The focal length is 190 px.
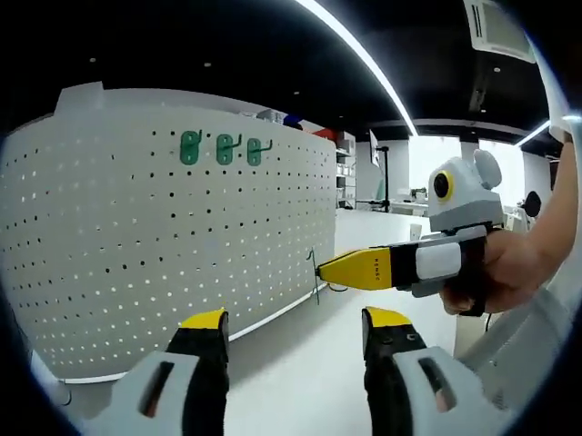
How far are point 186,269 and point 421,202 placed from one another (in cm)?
394.8

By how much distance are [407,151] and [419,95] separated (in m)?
2.136

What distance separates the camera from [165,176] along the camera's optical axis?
0.624 ft

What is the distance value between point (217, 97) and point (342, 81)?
2.055 metres

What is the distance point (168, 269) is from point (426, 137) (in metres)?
6.084

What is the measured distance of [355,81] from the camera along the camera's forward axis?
249.7 centimetres

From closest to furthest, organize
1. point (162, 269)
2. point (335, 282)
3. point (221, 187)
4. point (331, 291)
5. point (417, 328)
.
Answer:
point (335, 282)
point (162, 269)
point (221, 187)
point (417, 328)
point (331, 291)

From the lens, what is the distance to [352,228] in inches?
45.32

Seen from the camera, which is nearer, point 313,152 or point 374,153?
point 313,152

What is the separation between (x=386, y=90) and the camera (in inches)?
89.78

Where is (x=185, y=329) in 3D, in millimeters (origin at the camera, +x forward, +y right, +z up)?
(70, -51, -51)

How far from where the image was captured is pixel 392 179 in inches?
191.71

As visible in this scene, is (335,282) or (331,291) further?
(331,291)

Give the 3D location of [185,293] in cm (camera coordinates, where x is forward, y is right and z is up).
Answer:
(22.3, -15.0, -10.0)

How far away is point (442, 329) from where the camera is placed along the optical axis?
0.254m

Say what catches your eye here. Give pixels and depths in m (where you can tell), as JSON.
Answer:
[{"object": "curved white pegboard plate", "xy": [154, 254], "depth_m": 0.189}, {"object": "ceiling light strip", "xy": [367, 61]}, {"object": "white tabletop", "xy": [300, 381], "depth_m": 0.203}]

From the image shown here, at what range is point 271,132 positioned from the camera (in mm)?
298

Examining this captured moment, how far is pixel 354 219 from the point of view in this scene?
147.0 centimetres
